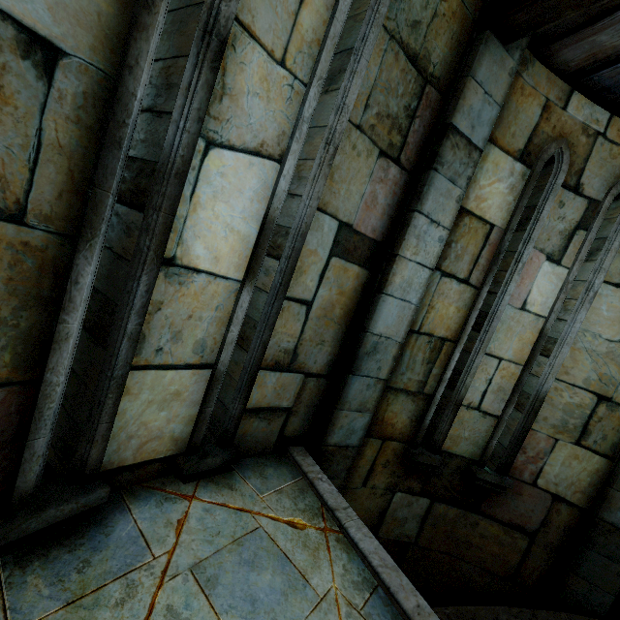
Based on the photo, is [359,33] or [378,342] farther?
[378,342]

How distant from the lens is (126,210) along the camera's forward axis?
60.6 inches

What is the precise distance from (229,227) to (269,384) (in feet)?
4.19

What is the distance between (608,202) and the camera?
127 inches

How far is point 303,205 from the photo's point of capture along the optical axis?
212cm

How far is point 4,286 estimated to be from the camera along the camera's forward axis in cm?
113

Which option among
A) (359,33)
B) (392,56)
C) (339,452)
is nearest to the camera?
(359,33)

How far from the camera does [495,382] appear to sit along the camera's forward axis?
11.6ft

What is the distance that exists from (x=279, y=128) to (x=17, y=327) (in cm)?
160

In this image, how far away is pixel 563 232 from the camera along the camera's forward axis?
130 inches

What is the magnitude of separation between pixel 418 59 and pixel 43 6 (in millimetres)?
2325

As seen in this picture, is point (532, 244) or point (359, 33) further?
point (532, 244)

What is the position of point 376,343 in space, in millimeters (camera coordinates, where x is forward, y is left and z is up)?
(2820, -604, -304)

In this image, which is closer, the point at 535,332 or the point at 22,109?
the point at 22,109

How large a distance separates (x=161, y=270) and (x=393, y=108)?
205 centimetres

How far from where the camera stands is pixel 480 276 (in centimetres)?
324

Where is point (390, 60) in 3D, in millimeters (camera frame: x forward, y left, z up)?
(2176, -568, 1751)

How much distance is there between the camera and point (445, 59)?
244cm

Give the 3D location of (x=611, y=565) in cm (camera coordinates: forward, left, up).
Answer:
(343, -334, -282)

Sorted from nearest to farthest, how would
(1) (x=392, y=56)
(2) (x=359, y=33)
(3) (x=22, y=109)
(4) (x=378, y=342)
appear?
(3) (x=22, y=109)
(2) (x=359, y=33)
(1) (x=392, y=56)
(4) (x=378, y=342)

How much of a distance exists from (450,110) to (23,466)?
354cm

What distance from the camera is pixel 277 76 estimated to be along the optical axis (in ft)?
5.56

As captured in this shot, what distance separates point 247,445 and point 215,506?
0.55m
